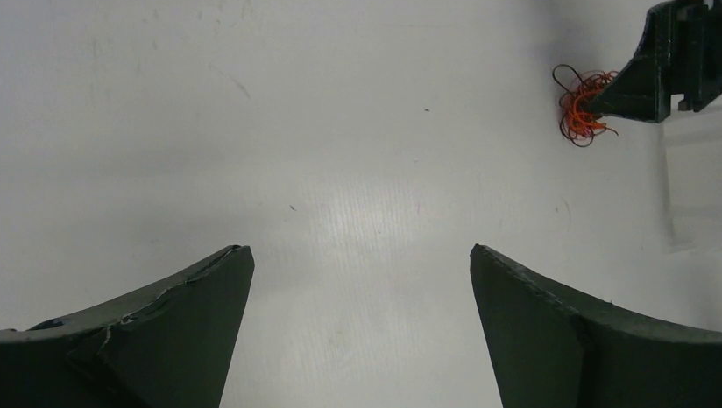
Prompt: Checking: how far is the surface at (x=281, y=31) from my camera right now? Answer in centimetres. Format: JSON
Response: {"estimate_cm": 35.1}

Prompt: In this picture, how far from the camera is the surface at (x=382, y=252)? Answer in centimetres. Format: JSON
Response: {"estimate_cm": 37.8}

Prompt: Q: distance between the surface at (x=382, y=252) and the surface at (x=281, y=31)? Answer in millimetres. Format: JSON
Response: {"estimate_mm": 230}

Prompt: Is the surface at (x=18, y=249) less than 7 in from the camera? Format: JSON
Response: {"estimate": false}

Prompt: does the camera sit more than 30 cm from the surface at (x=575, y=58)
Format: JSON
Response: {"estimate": true}

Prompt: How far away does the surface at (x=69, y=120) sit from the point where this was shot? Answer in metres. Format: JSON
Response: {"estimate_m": 0.309}

